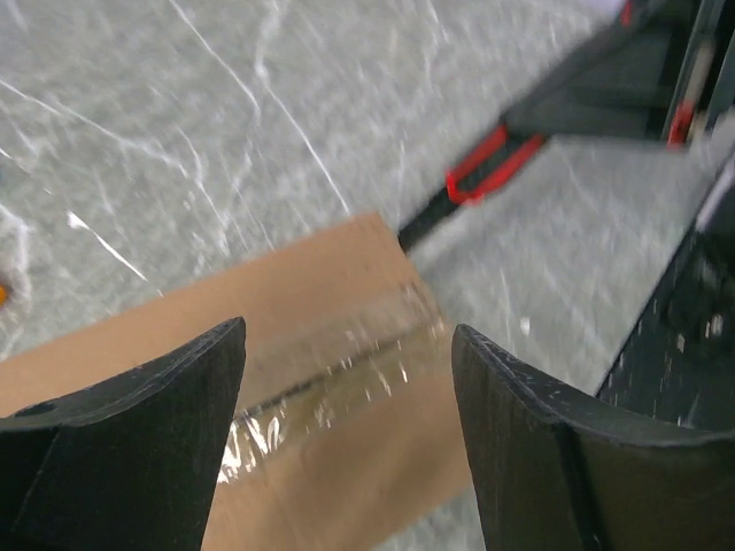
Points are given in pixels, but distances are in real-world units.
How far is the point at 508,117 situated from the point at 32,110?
0.433 m

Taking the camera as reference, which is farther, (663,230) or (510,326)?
(663,230)

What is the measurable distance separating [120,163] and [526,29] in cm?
47.5

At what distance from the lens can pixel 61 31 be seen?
463 millimetres

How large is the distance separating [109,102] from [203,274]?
21.4 cm

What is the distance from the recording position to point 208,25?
1.594ft

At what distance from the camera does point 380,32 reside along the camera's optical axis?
1.659ft

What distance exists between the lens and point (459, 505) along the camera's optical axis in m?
0.310

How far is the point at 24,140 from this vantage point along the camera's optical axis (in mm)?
403

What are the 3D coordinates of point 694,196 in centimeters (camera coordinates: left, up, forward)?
(-32.9, 8.2, 44.5)

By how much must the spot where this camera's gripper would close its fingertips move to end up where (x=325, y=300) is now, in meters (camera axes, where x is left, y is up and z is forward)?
(0.017, 0.005, 0.103)

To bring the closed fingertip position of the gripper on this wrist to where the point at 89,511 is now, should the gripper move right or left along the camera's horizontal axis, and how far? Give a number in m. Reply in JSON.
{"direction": "left", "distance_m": 0.036}

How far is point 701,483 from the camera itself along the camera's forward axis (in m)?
0.043

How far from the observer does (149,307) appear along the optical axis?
241mm

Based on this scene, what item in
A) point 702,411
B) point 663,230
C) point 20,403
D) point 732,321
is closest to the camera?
point 20,403

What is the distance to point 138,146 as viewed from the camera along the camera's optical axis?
1.348 feet

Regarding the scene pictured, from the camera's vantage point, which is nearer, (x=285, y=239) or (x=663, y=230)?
(x=285, y=239)

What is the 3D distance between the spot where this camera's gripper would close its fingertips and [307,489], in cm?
10.7

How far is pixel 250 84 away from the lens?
45.5 centimetres

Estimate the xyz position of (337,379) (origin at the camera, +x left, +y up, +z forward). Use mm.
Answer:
(15, -53, 235)

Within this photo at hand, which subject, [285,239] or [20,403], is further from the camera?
[285,239]

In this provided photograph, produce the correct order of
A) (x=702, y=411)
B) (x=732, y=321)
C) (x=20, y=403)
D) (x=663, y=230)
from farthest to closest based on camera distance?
(x=663, y=230)
(x=732, y=321)
(x=702, y=411)
(x=20, y=403)

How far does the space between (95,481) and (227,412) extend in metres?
0.065

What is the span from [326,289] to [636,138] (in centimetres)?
18.1

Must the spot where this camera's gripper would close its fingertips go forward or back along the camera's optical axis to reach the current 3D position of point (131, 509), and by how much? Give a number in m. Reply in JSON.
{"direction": "back", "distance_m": 0.071}

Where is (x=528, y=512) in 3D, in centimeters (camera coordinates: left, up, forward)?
(-2.9, -4.1, 7.9)

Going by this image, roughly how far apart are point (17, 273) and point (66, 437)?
372mm
